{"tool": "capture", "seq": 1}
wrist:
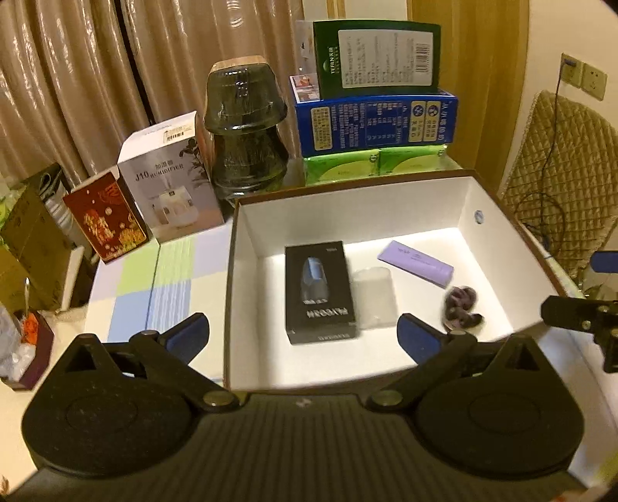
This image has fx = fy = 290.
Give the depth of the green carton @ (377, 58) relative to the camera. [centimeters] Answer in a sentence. Looking through the camera, the green carton @ (377, 58) is about 35.0cm away.
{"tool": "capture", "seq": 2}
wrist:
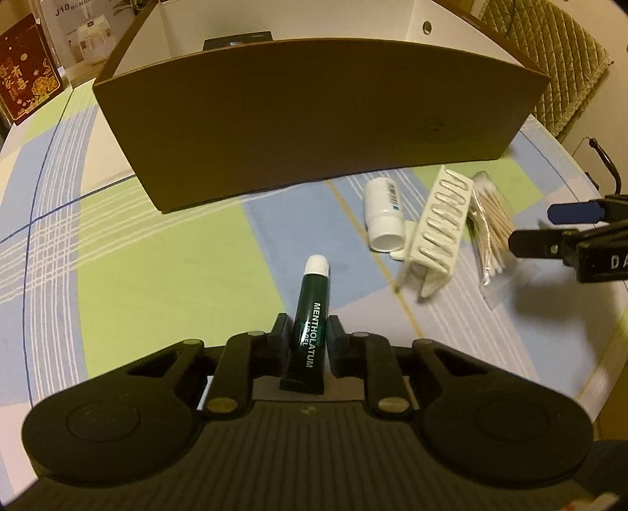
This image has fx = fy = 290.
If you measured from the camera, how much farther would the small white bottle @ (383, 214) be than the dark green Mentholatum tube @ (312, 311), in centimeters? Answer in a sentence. The small white bottle @ (383, 214) is more remote from the camera than the dark green Mentholatum tube @ (312, 311) by 3.3cm.
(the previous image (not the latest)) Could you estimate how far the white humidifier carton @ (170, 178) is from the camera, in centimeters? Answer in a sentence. Relative to the camera, the white humidifier carton @ (170, 178) sits at a depth of 41.2cm.
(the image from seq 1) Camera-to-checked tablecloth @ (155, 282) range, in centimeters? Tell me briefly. The checked tablecloth @ (155, 282) sits 42.7cm from the camera.
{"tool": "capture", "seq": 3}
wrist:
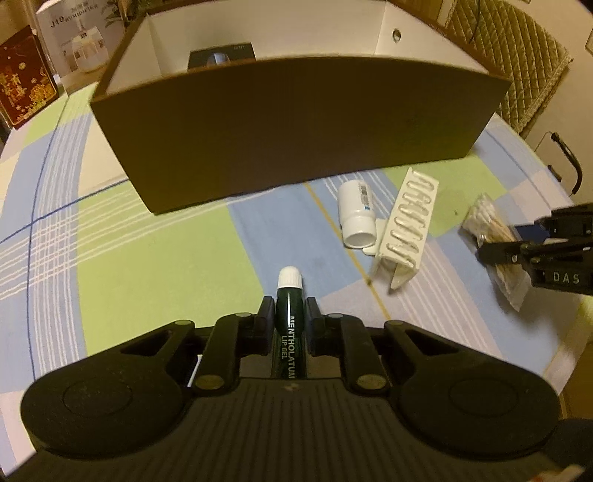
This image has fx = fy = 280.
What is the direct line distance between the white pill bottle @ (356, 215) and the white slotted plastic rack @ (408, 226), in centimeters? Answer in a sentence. A straight line from the white pill bottle @ (356, 215) to the white slotted plastic rack @ (408, 226) would be 4.0cm long.
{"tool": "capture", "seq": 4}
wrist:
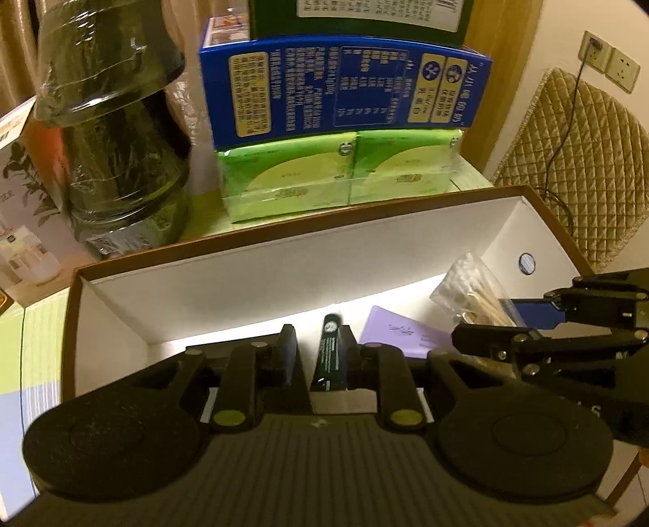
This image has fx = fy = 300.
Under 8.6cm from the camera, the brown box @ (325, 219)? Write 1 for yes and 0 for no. 0
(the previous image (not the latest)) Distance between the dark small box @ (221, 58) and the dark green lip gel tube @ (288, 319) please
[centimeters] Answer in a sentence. As the crow flies, the dark small box @ (221, 58) to the dark green lip gel tube @ (288, 319) is 28.6cm.
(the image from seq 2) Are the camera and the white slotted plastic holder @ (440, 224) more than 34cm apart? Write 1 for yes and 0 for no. 0
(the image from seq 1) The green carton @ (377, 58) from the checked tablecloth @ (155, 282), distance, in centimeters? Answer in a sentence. A straight line from the green carton @ (377, 58) to the checked tablecloth @ (155, 282) would be 49.4cm long.
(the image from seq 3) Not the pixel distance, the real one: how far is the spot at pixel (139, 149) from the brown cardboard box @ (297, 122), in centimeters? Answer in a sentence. distance from the spot at pixel (139, 149) to the brown cardboard box @ (297, 122) is roughly 10.5cm
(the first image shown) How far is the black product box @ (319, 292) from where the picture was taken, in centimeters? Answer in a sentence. The black product box @ (319, 292) lies at roughly 33.4cm from the camera.
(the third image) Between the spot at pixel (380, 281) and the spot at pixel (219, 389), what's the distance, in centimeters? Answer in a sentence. The straight-line distance between the spot at pixel (380, 281) and the spot at pixel (219, 389) is 16.0cm.
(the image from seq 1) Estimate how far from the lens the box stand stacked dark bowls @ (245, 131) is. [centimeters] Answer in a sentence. Measured from the camera, the box stand stacked dark bowls @ (245, 131) is 37.1cm away.
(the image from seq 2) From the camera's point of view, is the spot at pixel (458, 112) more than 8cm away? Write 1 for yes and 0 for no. 1
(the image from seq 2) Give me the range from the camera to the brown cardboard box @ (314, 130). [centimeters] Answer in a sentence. From where the picture was taken, the brown cardboard box @ (314, 130) is about 17.6cm away.
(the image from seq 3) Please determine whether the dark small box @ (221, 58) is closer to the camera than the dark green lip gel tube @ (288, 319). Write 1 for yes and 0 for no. 0
